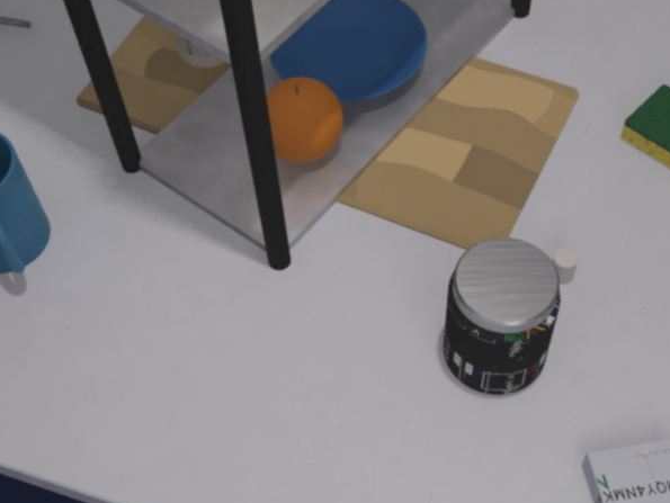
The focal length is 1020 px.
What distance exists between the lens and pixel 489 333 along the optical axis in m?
0.756

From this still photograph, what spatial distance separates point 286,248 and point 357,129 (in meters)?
0.162

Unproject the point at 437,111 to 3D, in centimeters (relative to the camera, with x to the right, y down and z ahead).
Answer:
(10.0, -13.6, 100.5)

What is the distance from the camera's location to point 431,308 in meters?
0.883

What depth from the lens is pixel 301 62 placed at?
103.4 cm

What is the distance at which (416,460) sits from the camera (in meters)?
0.806

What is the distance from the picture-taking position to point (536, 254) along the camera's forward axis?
77.3 cm

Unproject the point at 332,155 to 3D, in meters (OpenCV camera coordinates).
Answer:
(-0.002, -0.090, 0.971)

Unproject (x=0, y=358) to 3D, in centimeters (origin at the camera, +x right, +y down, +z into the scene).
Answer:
(-28.9, 9.2, 87.6)

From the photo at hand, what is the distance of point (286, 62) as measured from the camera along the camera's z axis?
1.022 m

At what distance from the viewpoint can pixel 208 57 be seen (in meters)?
1.044

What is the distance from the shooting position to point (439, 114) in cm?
100.3

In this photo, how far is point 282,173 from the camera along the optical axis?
96.2cm
